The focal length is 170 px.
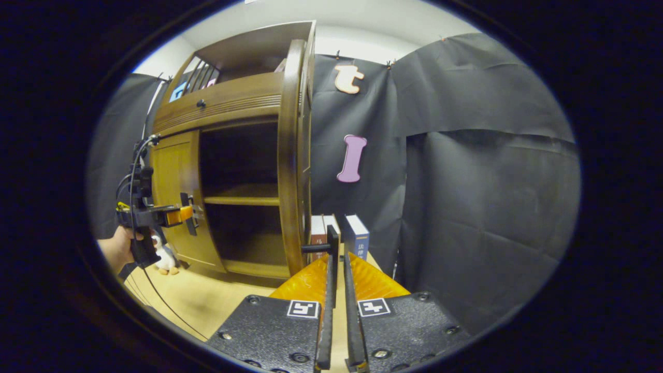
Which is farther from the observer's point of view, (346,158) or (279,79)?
(346,158)

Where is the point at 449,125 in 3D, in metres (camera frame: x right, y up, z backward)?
(0.528, 0.336, -0.562)

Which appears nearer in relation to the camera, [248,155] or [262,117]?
[262,117]

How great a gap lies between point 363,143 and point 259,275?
3.354 feet

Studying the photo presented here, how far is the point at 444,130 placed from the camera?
0.60 m

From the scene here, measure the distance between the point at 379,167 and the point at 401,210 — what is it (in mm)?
410

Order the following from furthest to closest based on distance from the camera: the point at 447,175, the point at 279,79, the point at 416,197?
the point at 416,197 > the point at 447,175 > the point at 279,79

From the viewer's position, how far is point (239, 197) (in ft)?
1.41

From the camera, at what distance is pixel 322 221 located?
22.87 inches

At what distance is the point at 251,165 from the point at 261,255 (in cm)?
45.0

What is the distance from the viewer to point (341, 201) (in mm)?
1131

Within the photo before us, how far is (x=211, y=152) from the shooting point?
0.63 m

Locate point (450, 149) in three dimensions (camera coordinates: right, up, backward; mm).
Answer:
(529, 205, -588)

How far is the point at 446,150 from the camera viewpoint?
0.61 m

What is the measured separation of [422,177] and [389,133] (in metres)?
0.45

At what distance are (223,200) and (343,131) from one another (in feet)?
2.85

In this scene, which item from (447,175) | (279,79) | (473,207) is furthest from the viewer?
(447,175)

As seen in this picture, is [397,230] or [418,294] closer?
[418,294]

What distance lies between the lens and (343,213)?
3.796ft

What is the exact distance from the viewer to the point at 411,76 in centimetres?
74.1

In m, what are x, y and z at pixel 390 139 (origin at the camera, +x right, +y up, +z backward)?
(0.406, 0.412, -1.080)

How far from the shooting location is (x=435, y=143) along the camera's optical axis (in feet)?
2.22

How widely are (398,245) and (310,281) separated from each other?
51.96 inches
